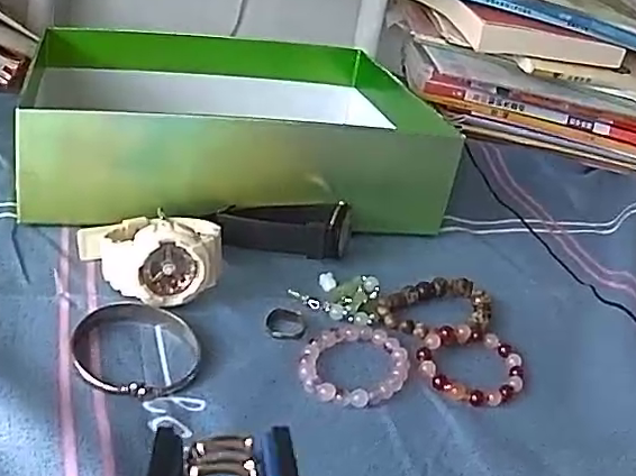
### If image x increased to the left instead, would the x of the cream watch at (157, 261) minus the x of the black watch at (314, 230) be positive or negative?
Positive

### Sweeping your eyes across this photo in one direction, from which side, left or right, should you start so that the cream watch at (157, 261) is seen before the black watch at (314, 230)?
Left

